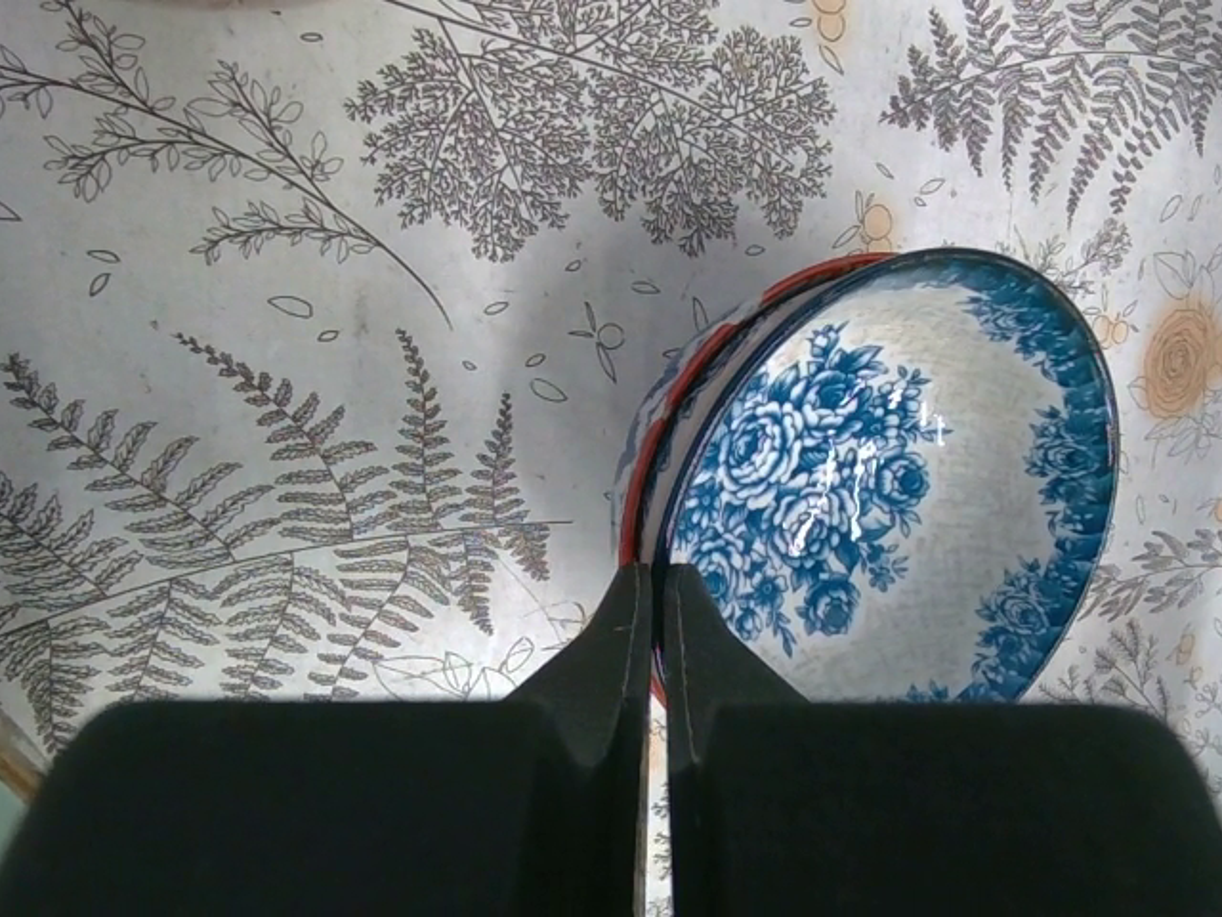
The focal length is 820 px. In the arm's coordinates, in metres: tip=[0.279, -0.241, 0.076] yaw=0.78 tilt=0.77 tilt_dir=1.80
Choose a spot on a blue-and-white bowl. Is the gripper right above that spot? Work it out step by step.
Blue-and-white bowl: at (888, 488)
Going straight down, the gripper lands at: (547, 486)
Error right in the picture ≈ 0.076 m
Error up in the picture ≈ 0.000 m
Picture right, in the arm's axes = (cos(yaw), sin(yaw)) = (cos(0.78), sin(0.78)) = (0.711, 0.703)
Picture up, in the arm's axes = (-sin(yaw), cos(yaw)) = (-0.703, 0.711)
Move = error right × picture right + error up × picture up = 0.076 × (0.711, 0.703) + 0.000 × (-0.703, 0.711) = (0.054, 0.053) m
Target = tip + move = (0.279, -0.241) + (0.054, 0.053) = (0.333, -0.188) m
Distance to move = √(0.054² + 0.053²) = 0.076 m
Lined up (within 0.02 m)? 0.076 ≥ 0.02, so no
